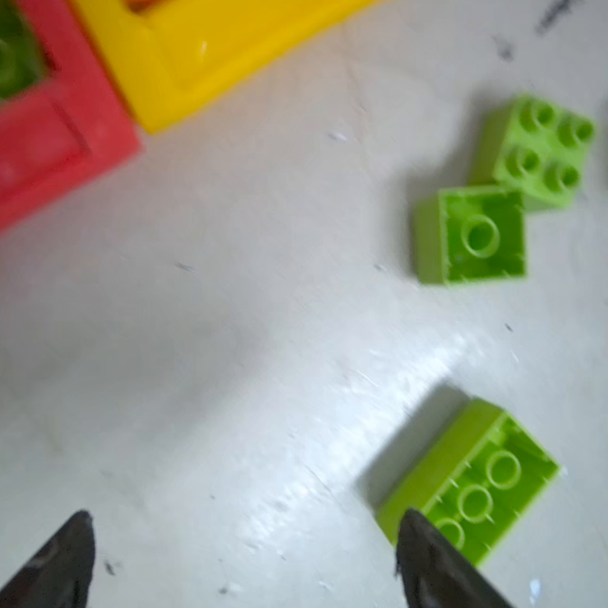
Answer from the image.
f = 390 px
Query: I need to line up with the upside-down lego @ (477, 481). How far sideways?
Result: 9.0 centimeters to the right, roughly.
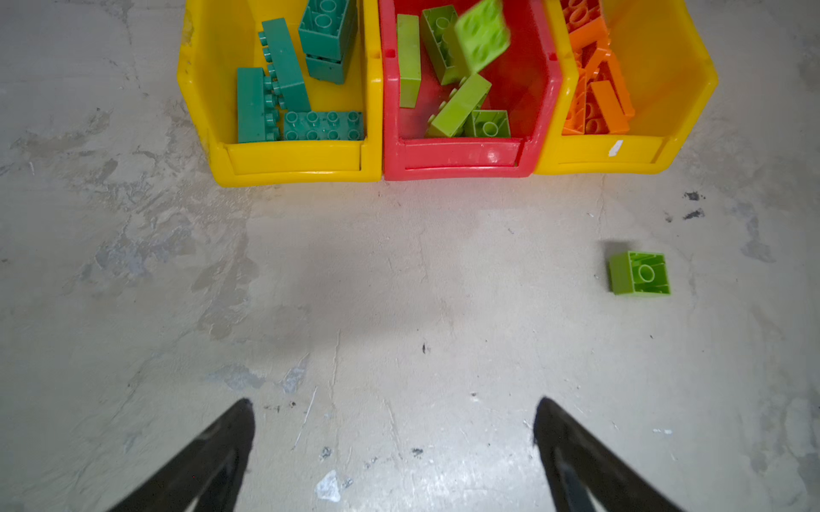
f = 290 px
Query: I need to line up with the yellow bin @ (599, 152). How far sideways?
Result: 16.7 centimeters to the right, roughly.
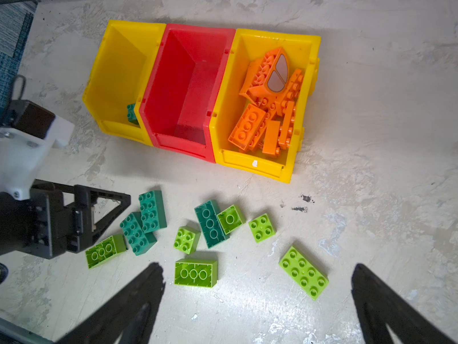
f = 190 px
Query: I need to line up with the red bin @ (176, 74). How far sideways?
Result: 13.5 centimeters to the left, roughly.
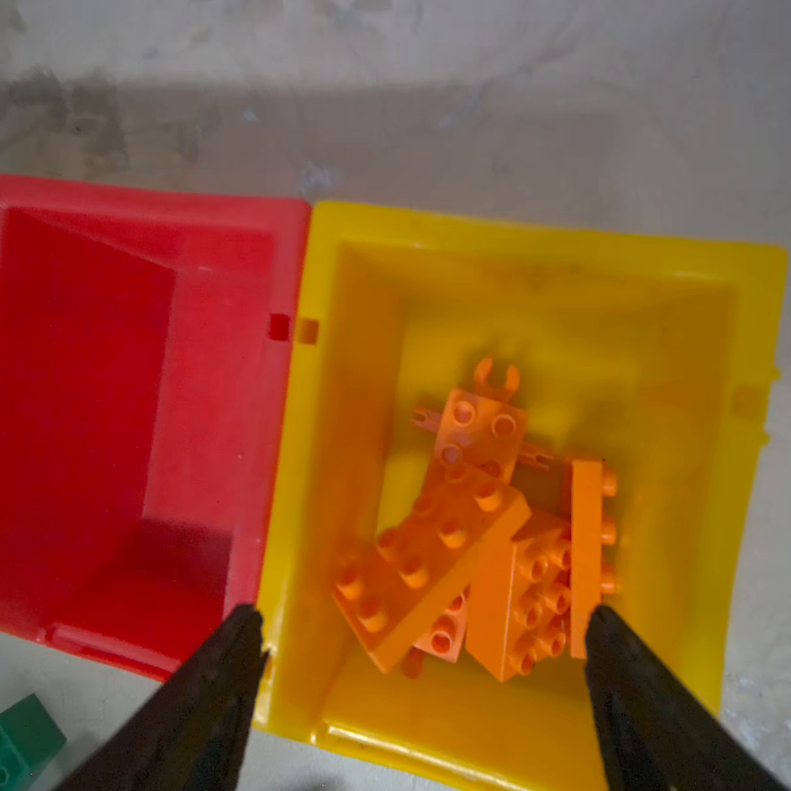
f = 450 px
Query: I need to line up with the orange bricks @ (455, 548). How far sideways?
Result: 1.3 centimeters to the right, roughly.
